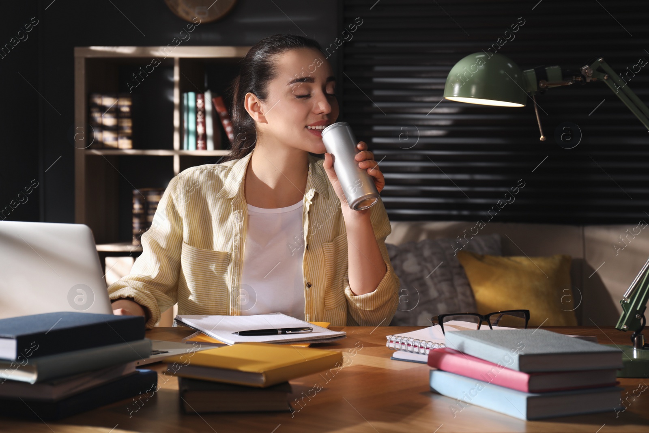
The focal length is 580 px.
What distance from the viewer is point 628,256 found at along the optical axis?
2.44 m

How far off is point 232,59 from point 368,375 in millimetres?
2264

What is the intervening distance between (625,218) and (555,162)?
16.9 inches

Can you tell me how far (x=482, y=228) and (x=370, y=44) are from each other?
1.12 meters

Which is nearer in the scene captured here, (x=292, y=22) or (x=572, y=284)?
(x=572, y=284)

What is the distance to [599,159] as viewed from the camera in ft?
9.29

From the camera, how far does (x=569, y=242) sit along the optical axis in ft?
8.33

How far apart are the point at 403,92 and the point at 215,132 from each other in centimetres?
99

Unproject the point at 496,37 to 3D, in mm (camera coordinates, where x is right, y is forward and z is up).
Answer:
(866, 2912, 904)

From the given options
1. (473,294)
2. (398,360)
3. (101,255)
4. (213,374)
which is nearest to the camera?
(213,374)

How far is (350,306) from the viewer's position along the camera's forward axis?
62.9 inches

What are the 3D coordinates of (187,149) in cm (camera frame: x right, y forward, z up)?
(-67, 281, 33)

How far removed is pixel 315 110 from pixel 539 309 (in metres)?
1.29

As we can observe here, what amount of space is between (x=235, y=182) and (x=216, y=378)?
3.37 feet

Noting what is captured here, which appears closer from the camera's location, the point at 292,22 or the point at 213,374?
the point at 213,374

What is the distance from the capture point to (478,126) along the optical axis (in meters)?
2.93

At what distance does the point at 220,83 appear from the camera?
10.1 ft

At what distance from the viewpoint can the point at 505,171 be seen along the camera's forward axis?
2.92 meters

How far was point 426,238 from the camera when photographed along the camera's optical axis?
2643mm

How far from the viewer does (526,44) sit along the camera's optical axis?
289 cm

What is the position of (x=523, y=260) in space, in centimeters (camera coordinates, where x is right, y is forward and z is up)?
(83, 241, -18)

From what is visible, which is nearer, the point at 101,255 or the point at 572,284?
the point at 572,284

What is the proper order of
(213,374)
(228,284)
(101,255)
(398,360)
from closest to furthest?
(213,374), (398,360), (228,284), (101,255)
